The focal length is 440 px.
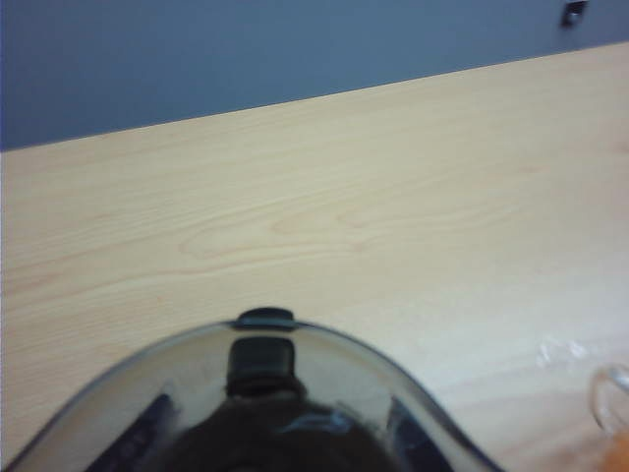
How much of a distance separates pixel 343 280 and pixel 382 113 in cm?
22.4

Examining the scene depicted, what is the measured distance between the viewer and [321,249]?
0.31 metres

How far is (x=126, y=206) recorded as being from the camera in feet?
1.18

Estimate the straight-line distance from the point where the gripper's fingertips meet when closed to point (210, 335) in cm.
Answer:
18.2

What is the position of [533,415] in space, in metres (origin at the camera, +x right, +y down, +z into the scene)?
(0.104, 0.088, 0.222)

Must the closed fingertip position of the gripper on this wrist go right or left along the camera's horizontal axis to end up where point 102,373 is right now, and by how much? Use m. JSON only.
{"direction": "left", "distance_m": 0.114}

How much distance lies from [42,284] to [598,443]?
0.34m

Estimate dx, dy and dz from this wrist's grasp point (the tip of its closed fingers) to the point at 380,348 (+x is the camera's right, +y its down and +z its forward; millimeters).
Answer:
(42, 25, 158)

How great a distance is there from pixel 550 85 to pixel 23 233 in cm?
51.1

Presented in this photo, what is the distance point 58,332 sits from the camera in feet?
0.90

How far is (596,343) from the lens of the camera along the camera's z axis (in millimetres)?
249

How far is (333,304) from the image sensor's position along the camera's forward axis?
27.8cm

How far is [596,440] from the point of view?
0.21m

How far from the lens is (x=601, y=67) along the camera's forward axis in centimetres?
49.9

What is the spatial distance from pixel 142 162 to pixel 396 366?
0.959 feet

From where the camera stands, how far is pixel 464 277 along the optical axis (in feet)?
0.94

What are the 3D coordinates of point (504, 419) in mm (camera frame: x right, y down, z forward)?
(90, 90, 222)

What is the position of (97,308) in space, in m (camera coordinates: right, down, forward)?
(-0.143, 0.045, 0.285)

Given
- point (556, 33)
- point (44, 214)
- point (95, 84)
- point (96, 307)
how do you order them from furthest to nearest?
point (556, 33)
point (95, 84)
point (44, 214)
point (96, 307)

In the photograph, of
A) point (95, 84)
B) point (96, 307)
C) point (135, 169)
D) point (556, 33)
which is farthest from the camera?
point (556, 33)

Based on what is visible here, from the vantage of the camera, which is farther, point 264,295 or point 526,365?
point 264,295

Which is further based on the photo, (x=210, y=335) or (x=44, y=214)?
(x=44, y=214)

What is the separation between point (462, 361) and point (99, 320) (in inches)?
8.58

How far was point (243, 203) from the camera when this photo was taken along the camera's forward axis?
0.35 metres

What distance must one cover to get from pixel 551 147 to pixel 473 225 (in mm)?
132

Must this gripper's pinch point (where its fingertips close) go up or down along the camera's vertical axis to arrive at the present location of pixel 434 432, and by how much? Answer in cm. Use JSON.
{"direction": "down", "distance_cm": 5.7}

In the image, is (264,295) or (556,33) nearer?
(264,295)
